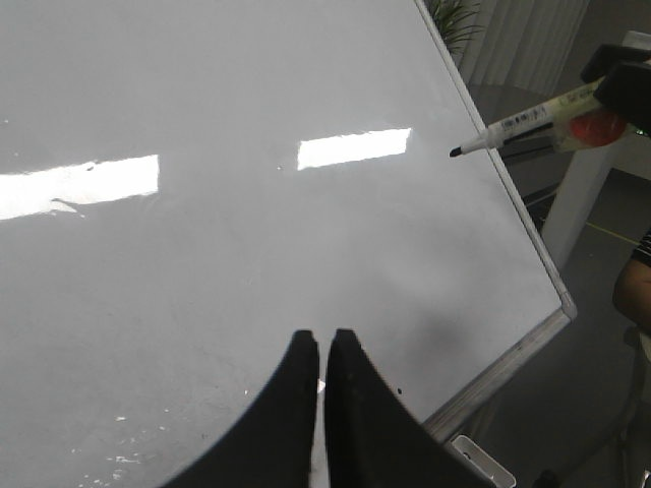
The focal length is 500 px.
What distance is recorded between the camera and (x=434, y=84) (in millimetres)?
575

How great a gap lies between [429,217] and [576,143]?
172 millimetres

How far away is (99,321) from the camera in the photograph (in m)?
0.238

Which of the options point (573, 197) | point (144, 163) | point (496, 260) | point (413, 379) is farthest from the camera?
point (573, 197)

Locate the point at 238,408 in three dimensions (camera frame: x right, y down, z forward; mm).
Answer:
(-46, 98, 267)

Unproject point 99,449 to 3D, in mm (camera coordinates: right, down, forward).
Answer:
(-98, 98, 219)

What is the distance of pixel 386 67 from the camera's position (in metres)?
0.515

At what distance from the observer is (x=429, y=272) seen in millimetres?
427

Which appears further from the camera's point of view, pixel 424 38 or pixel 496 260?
pixel 424 38

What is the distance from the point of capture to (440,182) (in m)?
0.496

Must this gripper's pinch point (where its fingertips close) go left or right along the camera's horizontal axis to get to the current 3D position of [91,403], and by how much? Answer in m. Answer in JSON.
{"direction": "left", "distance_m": 0.103}

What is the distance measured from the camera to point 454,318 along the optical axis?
424mm

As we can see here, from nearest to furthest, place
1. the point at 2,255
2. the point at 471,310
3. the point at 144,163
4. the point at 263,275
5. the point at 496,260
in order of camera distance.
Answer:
1. the point at 2,255
2. the point at 144,163
3. the point at 263,275
4. the point at 471,310
5. the point at 496,260

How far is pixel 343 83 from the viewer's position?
1.476ft

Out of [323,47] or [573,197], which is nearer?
[323,47]

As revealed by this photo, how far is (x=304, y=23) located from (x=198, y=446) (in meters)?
0.349

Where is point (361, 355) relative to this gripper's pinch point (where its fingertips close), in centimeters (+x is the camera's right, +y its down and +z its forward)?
(0.7, -0.7, -1.8)

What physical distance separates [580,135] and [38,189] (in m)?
0.292

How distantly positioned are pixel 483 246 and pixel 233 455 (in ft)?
1.533

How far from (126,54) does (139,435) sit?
21.2 centimetres

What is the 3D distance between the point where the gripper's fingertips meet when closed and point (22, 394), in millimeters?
159

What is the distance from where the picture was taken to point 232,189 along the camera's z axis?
12.52 inches

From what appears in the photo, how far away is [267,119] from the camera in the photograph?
36.3 cm

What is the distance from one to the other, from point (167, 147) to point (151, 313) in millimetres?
99

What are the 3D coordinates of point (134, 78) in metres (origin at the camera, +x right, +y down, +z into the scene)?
(-0.113, -0.086, 0.299)

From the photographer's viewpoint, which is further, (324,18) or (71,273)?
(324,18)

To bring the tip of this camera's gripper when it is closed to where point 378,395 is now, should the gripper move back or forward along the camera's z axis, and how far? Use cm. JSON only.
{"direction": "back", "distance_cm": 3.2}
